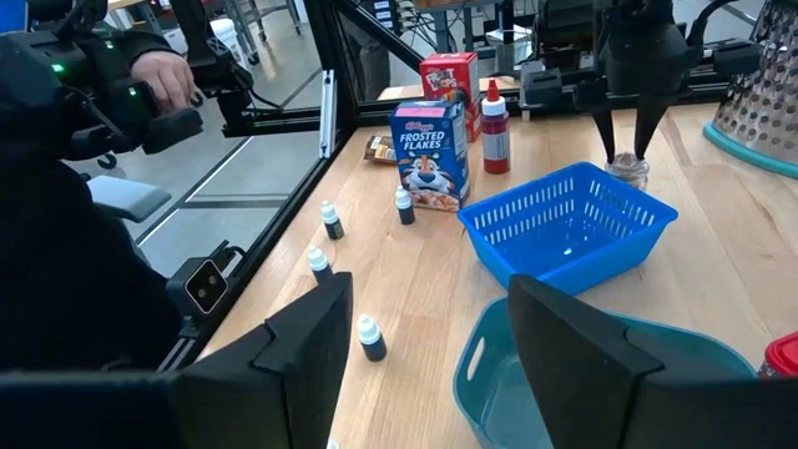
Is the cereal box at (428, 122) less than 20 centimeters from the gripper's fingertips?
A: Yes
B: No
B
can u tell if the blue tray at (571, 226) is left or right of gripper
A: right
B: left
A
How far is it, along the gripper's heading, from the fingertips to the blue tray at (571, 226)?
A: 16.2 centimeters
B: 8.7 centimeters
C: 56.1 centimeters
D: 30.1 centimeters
D
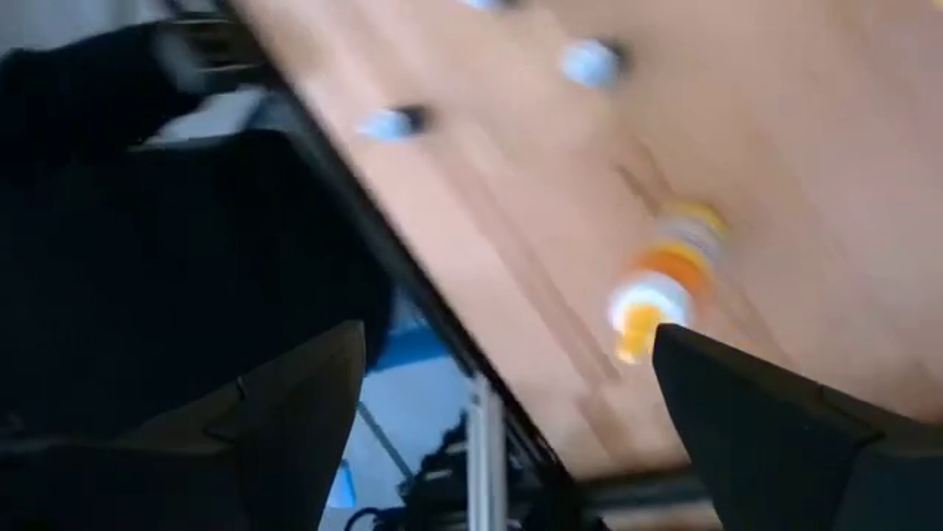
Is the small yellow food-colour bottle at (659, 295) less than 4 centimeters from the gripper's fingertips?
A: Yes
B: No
B
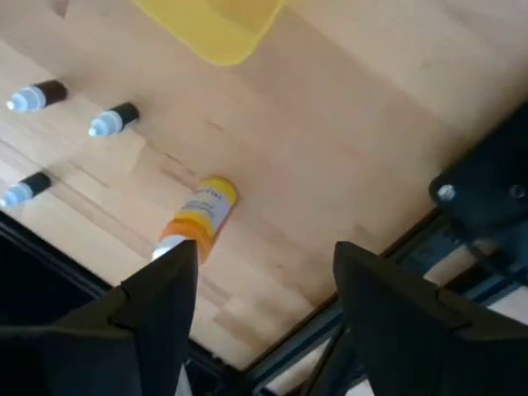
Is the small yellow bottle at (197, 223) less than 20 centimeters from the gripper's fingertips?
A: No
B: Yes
B
